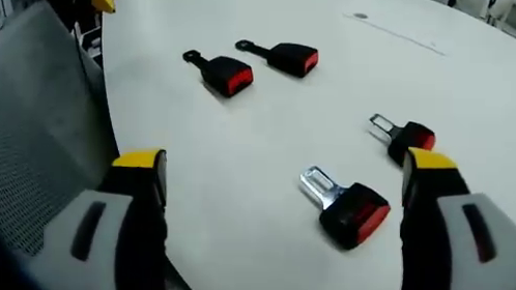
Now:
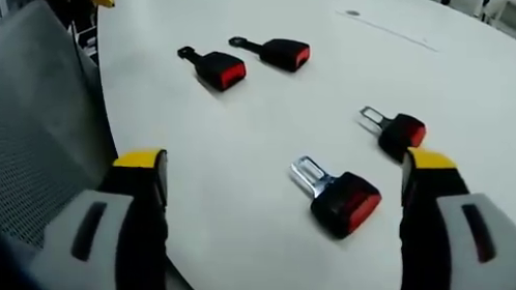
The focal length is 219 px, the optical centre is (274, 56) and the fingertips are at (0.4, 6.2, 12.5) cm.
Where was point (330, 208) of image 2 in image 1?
[339, 219]
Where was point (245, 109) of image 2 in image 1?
[252, 115]
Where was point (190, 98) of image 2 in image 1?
[195, 104]
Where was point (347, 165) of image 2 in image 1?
[356, 174]
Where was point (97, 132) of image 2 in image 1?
[101, 134]
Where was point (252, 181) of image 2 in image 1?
[259, 191]
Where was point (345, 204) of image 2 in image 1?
[354, 215]
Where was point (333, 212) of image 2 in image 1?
[341, 224]
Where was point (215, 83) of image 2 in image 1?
[221, 89]
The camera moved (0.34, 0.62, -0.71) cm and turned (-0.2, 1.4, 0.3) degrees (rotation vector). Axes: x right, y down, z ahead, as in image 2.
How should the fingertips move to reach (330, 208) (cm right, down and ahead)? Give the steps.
Same point in image 1: (339, 219)
Lens distortion: too large to triangulate
Estimated depth ≈ 13.5 cm
Right of the camera ≈ 4.4 cm
Down from the camera ≈ 11.8 cm
Offset = (right, down, depth) - fingertips = (4.4, 11.8, 13.5) - (0.4, 6.2, 12.5) = (4.0, 5.6, 1.0) cm
Between the fingers? no
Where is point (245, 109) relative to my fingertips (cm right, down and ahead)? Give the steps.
Same point in image 1: (252, 115)
Lens distortion: small
Without the rotation = (252, 115) rotated by (0.2, -1.4, -0.3) degrees = (247, 114)
Shift in y = 114 - 109 = 5 px, too small to triangulate
Estimated depth ≈ 26.7 cm
Right of the camera ≈ -3.6 cm
Down from the camera ≈ 6.7 cm
Offset = (right, down, depth) - fingertips = (-3.6, 6.7, 26.7) - (0.4, 6.2, 12.5) = (-4.0, 0.5, 14.2) cm
Between the fingers? no
